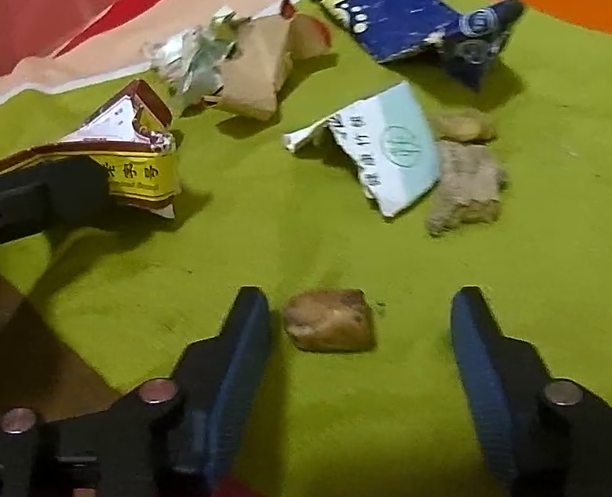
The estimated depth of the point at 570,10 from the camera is 18.0 cm.
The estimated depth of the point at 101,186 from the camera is 13.5 cm.
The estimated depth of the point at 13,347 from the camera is 13.3 cm.
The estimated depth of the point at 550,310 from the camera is 11.2 cm.
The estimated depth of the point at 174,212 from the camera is 15.5 cm.
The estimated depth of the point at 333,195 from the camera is 15.2 cm.
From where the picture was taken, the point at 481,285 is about 12.3 cm away.
